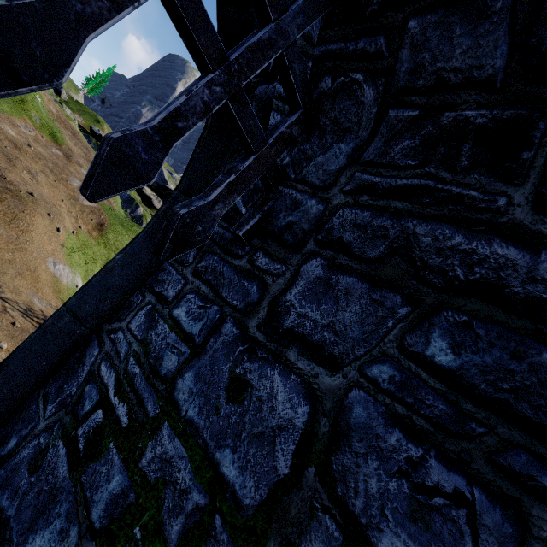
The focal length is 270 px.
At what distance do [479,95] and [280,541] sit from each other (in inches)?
82.2

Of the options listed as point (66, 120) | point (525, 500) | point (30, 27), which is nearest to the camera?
point (525, 500)

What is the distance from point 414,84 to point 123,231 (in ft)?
86.9

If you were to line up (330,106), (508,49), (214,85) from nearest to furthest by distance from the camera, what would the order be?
1. (508,49)
2. (214,85)
3. (330,106)

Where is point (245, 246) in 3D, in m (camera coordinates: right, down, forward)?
(-0.21, -0.21, 2.10)

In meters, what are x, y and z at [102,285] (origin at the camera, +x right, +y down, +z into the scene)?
(-1.51, 0.11, 2.41)

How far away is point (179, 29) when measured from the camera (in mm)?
1374

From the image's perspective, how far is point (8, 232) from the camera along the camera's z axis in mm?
11766

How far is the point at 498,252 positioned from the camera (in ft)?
3.71

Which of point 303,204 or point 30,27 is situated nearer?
point 30,27

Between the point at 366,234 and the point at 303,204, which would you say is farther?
the point at 303,204

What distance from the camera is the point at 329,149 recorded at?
6.04ft

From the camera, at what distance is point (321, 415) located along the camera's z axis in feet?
4.13

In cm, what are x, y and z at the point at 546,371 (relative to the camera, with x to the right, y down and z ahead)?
(96, 34, 96)

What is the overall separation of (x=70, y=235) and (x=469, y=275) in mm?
19816

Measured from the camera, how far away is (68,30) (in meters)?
1.07

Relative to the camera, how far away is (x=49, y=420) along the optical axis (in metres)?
2.00

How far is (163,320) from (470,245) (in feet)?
6.53

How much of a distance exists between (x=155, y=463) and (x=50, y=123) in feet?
123

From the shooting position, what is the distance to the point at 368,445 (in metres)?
1.12

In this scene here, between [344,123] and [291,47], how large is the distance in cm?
56

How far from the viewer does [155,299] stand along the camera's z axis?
90.7 inches
